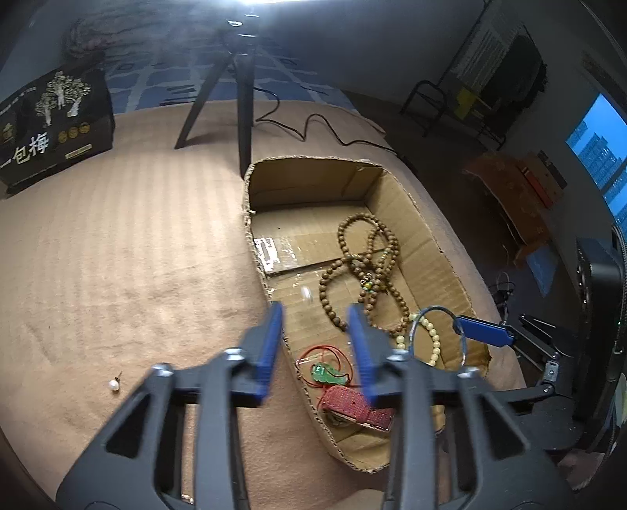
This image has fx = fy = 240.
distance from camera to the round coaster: no round coaster in this image
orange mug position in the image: not in this picture
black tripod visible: true
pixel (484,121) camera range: 1.54 metres
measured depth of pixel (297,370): 0.12 metres
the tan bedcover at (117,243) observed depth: 0.18 metres
